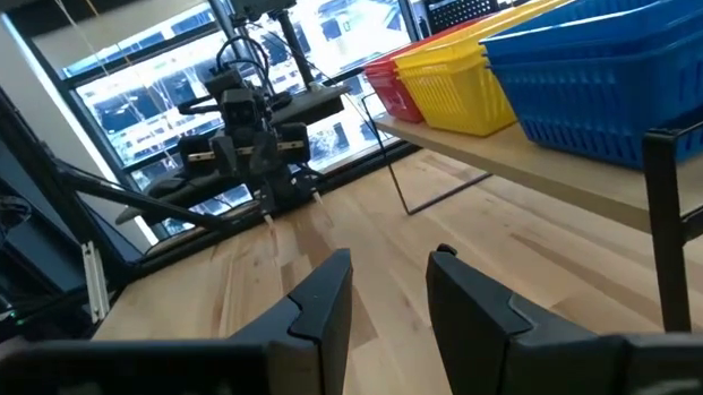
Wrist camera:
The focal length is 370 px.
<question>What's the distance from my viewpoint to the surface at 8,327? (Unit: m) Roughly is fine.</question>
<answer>around 0.70 metres</answer>
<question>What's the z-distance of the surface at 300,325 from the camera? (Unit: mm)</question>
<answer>around 62 millimetres</answer>
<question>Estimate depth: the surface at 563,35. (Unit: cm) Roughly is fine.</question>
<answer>around 16 centimetres</answer>
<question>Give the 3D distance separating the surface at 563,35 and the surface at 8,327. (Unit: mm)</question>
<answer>around 972 millimetres</answer>
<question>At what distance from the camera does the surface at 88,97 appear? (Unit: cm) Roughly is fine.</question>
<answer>around 261 centimetres</answer>
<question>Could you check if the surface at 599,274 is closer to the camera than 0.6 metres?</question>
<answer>yes</answer>
